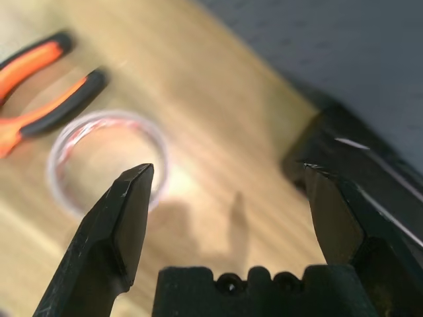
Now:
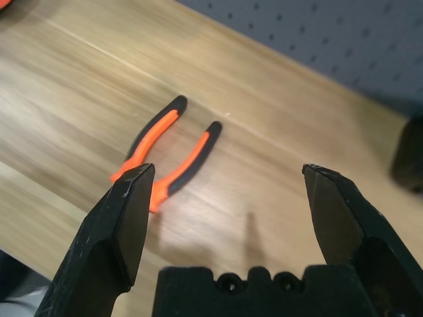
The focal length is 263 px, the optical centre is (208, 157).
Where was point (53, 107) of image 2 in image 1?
out of view
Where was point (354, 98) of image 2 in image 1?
[270, 77]
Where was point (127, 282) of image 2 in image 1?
on the gripper
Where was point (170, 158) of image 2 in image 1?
[42, 98]
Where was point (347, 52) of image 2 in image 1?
[264, 21]
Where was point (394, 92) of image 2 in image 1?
[306, 78]
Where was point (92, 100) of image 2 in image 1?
out of view
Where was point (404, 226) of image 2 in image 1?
[276, 216]
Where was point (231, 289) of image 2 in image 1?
on the gripper
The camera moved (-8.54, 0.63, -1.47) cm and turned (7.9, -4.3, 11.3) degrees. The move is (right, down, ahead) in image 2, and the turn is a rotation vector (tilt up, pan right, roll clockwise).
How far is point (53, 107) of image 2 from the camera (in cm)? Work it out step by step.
In image 1: out of view, so can't triangulate
Depth by eye ≈ 23.8 cm
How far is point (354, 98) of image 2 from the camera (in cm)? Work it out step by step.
In image 1: (270, 77)
Lens distortion: small
Corrected for the turn = (270, 77) rotated by (-7.9, 4.3, -11.3) degrees = (275, 102)
Disparity in x = 275 - 354 = -79 px
Pixels from centre = 275 - 208 = 67 px
Depth = (focal length * move right - pixels from centre * move ahead) / disparity = (263 * (-8.54) - 67 * (-1.47)) / (-79) = (-2246.02 - (-98.49)) / (-79) = -2147.53 / (-79) = 27.2 cm
